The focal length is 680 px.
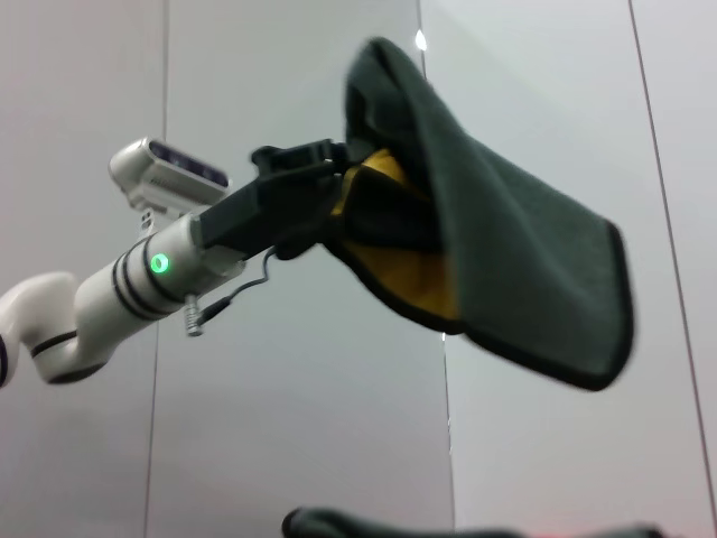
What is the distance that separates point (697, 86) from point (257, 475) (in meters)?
0.603

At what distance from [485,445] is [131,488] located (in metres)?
0.419

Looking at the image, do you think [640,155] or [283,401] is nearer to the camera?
[640,155]

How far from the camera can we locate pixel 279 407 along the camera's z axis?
2.674 feet

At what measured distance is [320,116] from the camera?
0.966 metres

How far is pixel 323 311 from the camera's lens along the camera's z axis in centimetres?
87.7

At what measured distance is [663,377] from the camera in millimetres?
628

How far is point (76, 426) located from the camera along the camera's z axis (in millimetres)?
707

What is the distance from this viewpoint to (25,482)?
672mm

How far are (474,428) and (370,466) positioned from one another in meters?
0.144

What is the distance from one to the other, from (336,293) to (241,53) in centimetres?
35.4

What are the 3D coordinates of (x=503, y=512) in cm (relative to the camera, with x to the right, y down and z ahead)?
(16.4, 28.9, 81.7)

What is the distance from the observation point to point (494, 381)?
0.849m

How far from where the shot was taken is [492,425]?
847 millimetres

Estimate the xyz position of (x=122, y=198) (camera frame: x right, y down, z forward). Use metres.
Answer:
(-0.284, -0.084, 0.799)

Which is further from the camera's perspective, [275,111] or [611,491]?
[275,111]

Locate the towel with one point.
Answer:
(504, 270)

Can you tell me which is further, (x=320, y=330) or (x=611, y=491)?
(x=320, y=330)
